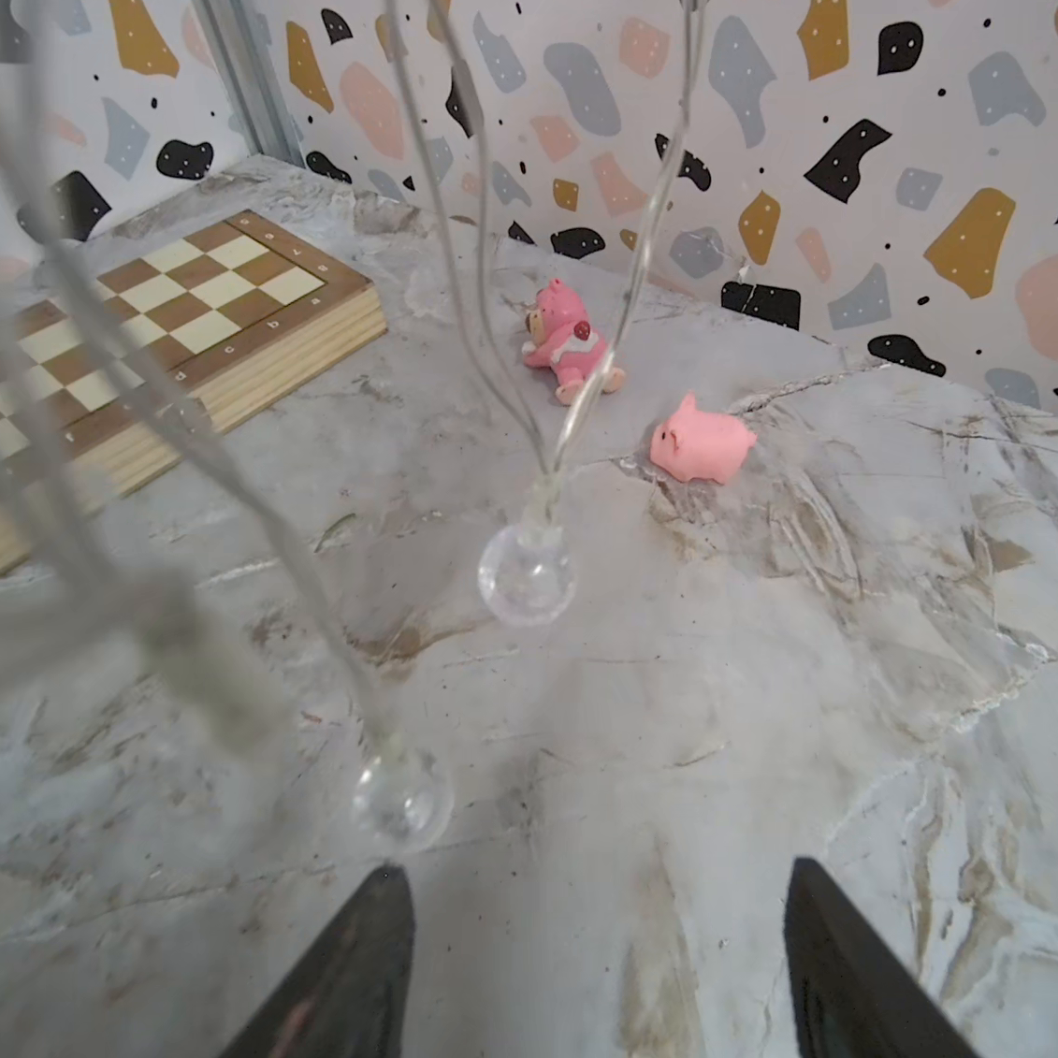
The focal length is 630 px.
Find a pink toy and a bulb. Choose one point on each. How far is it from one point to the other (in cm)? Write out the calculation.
Pink toy: pixel (702, 442), depth ~ 28.9 cm
Bulb: pixel (522, 575), depth ~ 27.0 cm
Gap across the image ~ 9.8 cm
Depth gap = 28.9 - 27.0 = 1.9 cm
Straight-line distance = sqrt(gap across the image**2 + depth gap**2) = sqrt(9.8**2 + 1.9**2) = 10.0 cm
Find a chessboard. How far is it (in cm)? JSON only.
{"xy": [241, 307], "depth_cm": 33.3}
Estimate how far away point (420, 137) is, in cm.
45.8
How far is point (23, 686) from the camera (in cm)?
23.8
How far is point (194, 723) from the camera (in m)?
0.230
